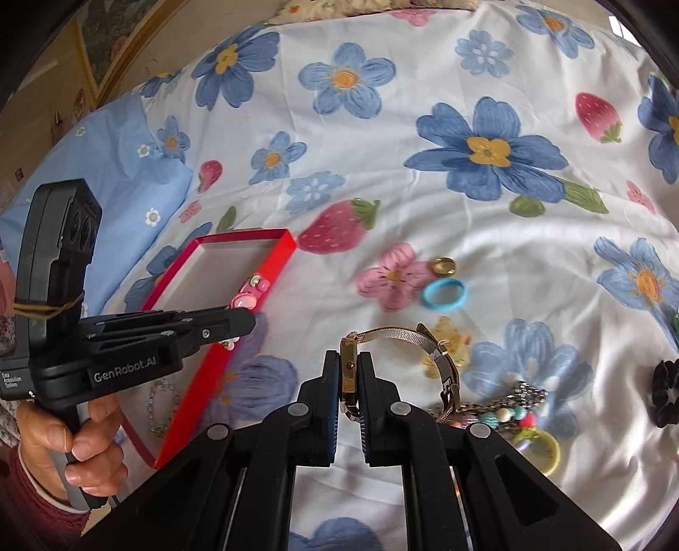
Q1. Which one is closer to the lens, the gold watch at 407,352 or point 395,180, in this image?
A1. gold watch at 407,352

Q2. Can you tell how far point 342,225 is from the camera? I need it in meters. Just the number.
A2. 0.348

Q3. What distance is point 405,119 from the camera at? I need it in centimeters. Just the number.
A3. 39.7

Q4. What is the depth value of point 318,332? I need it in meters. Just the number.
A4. 0.232

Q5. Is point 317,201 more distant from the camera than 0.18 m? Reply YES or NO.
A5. YES

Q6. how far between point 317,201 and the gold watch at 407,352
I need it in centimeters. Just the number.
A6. 31.0

